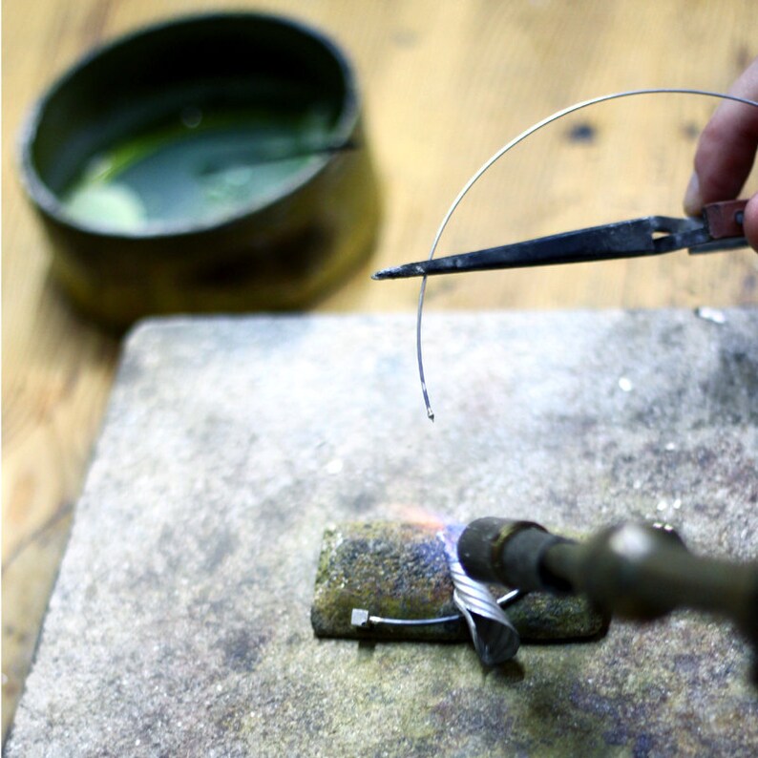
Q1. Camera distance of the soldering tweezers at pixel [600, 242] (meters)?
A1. Approximately 0.334 m

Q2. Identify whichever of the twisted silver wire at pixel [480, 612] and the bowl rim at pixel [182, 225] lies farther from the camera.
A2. The bowl rim

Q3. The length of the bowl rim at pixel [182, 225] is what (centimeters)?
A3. Approximately 10.8 cm

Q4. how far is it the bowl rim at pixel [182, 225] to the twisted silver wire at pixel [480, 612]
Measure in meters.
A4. Approximately 0.166 m

